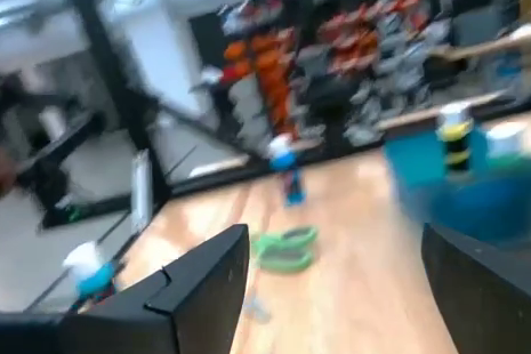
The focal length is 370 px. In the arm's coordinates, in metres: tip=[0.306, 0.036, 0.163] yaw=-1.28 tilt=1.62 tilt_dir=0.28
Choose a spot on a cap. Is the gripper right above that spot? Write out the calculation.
Cap: at (506, 134)
Going straight down, the gripper lands: below the picture
Gap right in the picture ≈ 0.174 m
Gap up in the picture ≈ 0.246 m
Picture right, in the arm's axes = (cos(yaw), sin(yaw)) = (cos(-1.28), sin(-1.28)) = (0.287, -0.958)
Picture up, in the arm's axes = (-sin(yaw), cos(yaw)) = (0.958, 0.287)
Move = gap right × picture right + gap up × picture up = 0.174 × (0.287, -0.958) + 0.246 × (0.958, 0.287) = (0.286, -0.096) m
Goal = tip + move = (0.306, 0.036) + (0.286, -0.096) = (0.592, -0.060) m
Length of the move = √(0.286² + (-0.096)²) = 0.302 m
Lined up (within 0.02 m)? 0.302 ≥ 0.02, so no
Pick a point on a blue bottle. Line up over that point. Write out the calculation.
Blue bottle: at (282, 162)
Going straight down, the gripper lands: below the picture
Gap right in the picture ≈ -0.061 m
Gap up in the picture ≈ 0.431 m
Picture right, in the arm's axes = (cos(yaw), sin(yaw)) = (cos(-1.28), sin(-1.28)) = (0.287, -0.958)
Picture up, in the arm's axes = (-sin(yaw), cos(yaw)) = (0.958, 0.287)
Move = gap right × picture right + gap up × picture up = -0.061 × (0.287, -0.958) + 0.431 × (0.958, 0.287) = (0.395, 0.182) m
Goal = tip + move = (0.306, 0.036) + (0.395, 0.182) = (0.701, 0.218) m
Length of the move = √(0.395² + 0.182²) = 0.435 m
Lined up already (within 0.02 m)? 0.435 ≥ 0.02, so no
